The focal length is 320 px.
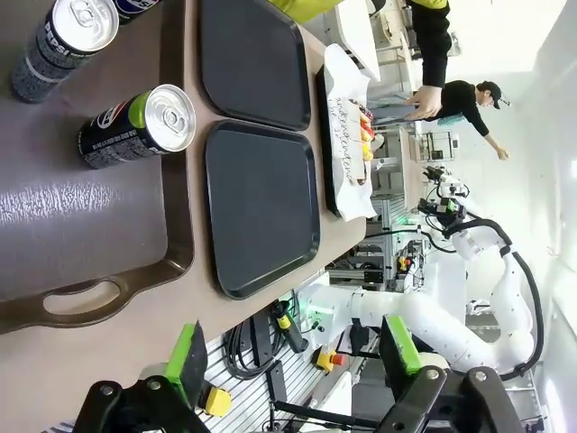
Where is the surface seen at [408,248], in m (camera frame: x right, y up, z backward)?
(0.912, -0.124, -2.493)

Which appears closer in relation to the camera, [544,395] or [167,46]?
[167,46]

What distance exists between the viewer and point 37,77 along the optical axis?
0.535ft

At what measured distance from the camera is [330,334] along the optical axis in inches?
40.84

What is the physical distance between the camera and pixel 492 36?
2.57 m

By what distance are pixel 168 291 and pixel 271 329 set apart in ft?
1.69

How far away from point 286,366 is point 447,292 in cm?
192.1

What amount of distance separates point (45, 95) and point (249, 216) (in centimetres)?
34.5

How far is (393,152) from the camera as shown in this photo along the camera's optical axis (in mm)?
2161

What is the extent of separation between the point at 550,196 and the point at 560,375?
1801 millimetres

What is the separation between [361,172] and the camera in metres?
0.88

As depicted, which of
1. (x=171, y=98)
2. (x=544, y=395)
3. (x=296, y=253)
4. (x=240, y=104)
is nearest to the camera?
(x=171, y=98)

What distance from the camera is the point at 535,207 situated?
2.77 meters

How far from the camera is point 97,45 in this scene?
0.15 meters

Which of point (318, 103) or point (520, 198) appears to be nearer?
point (318, 103)

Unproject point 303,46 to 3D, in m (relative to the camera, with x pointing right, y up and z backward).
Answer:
(0.019, 0.421, -0.654)

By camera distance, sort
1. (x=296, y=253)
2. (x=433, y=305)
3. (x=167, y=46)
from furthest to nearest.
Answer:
1. (x=433, y=305)
2. (x=296, y=253)
3. (x=167, y=46)

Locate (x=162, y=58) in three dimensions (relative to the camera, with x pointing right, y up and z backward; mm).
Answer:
(-159, 210, -331)

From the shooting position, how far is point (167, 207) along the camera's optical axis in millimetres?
355

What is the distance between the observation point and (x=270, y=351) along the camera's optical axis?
0.81 meters

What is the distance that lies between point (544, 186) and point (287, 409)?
3.29 m

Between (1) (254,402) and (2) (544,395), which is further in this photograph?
(2) (544,395)

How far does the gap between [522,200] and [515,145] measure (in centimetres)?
59.2
